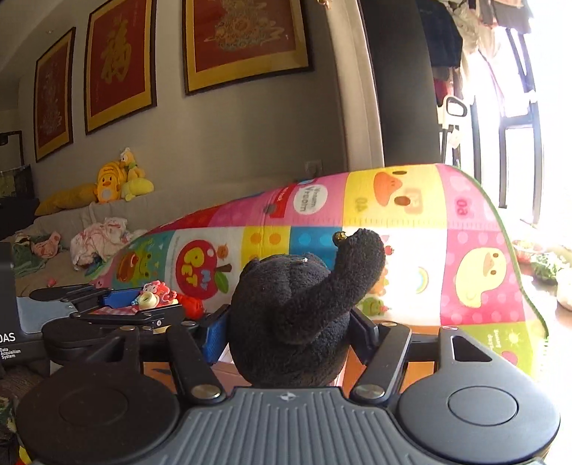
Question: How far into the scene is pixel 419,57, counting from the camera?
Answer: Approximately 80.3 centimeters.

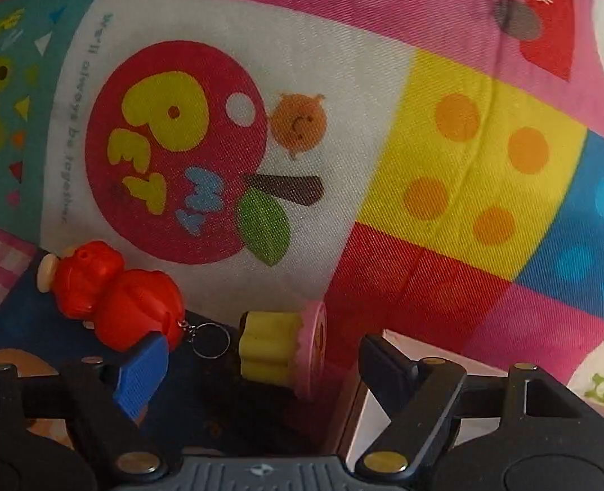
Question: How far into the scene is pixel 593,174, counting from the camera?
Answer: Approximately 18.1 centimeters.

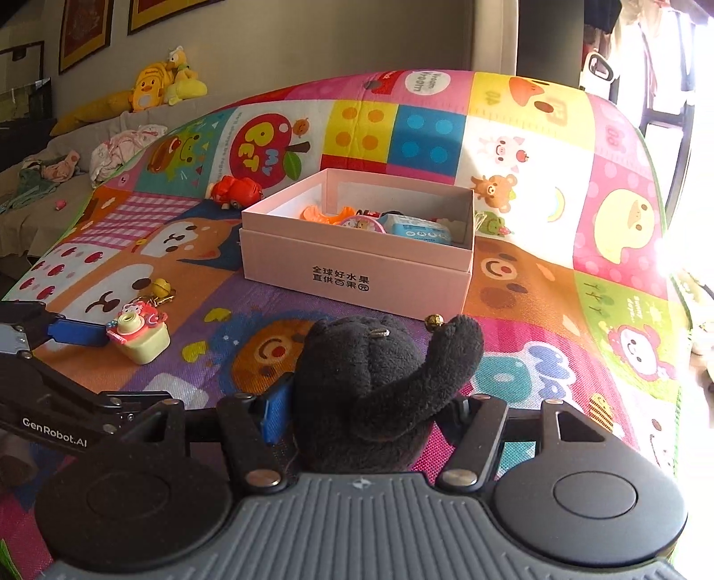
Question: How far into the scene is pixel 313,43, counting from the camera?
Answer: Approximately 103.3 centimeters.

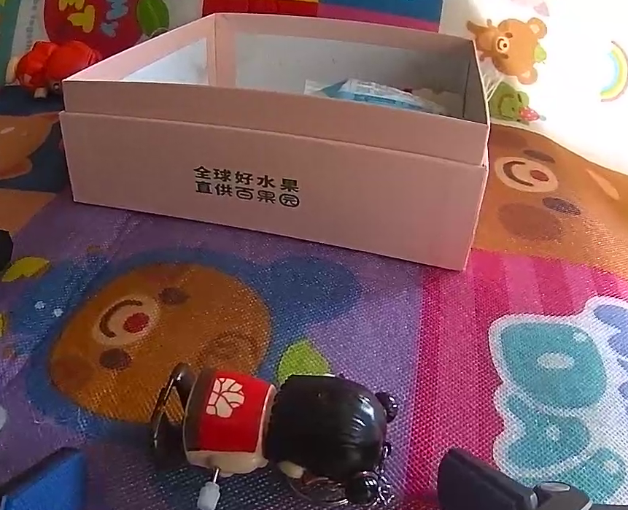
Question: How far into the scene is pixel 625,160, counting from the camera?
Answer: Approximately 41.2 centimeters.

